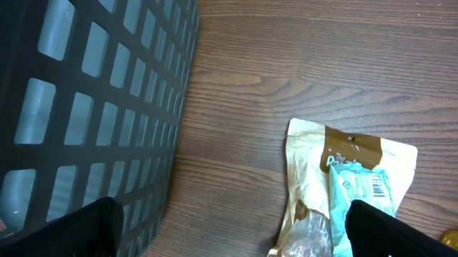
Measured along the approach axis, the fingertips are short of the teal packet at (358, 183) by 12.6 cm.
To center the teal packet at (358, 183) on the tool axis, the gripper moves 13.8 cm right and 8.8 cm down.
